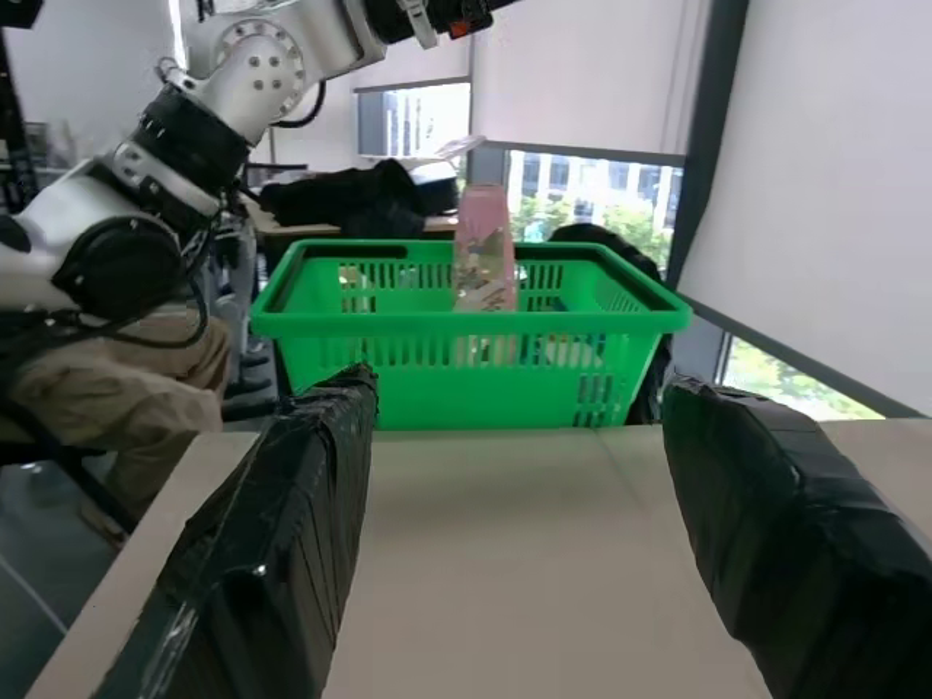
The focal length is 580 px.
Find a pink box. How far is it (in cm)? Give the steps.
Pixel: (484, 251)
Edge pixels: (455, 247), (513, 247)
Apparent size = 513 − 455 = 58 px
Physical size ≈ 6.5 cm
Distance = focal length × physical size ÷ apparent size = 580 × 6.5 ÷ 58 = 65.0 cm
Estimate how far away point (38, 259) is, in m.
0.30
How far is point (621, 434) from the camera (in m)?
0.55
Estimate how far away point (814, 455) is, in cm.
6.8
